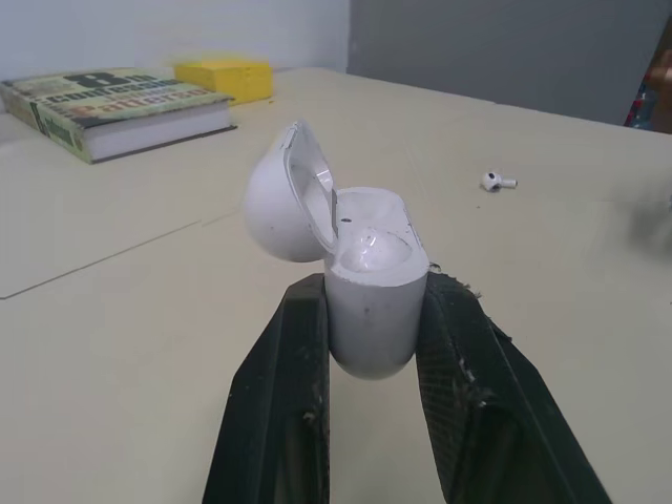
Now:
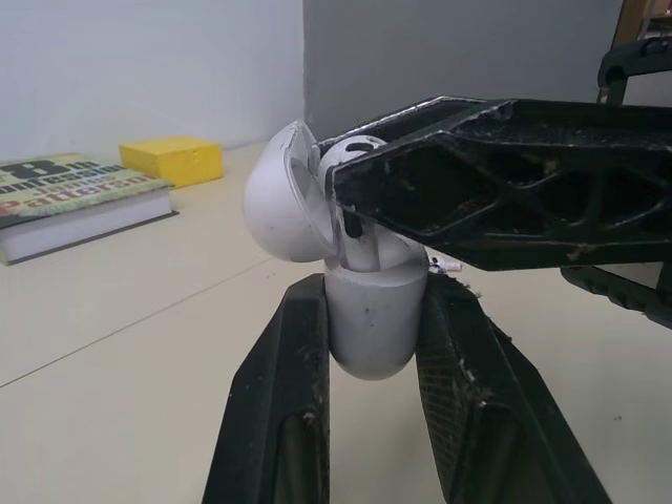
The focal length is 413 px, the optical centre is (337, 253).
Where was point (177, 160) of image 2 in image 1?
[232, 76]
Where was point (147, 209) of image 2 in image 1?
[208, 121]
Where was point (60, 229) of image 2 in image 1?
[132, 134]
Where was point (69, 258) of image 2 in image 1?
[143, 161]
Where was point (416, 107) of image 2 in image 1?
moved
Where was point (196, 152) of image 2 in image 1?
[250, 70]
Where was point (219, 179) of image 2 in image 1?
[271, 99]
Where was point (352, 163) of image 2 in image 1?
moved
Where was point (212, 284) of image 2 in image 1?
hidden
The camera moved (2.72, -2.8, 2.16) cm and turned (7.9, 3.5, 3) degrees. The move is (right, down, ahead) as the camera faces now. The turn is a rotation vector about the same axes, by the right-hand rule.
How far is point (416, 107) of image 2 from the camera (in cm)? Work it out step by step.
In image 1: it moved, so can't triangulate
Depth by eye: about 8.6 cm
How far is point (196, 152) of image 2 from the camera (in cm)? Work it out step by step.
In image 1: (250, 70)
Lens distortion: small
Without the rotation = (250, 70) rotated by (-7.9, -3.5, -3) degrees = (220, 138)
Parallax in x = 220 - 196 = 24 px
Pixels from centre = 220 - 337 = -117 px
Depth = (focal length * move right - pixels from centre * move ahead) / parallax = (413 * 2.72 - (-117) * 2.16) / 24 = (1123.36 - (-252.72)) / 24 = 1376.08 / 24 = 57.3 cm
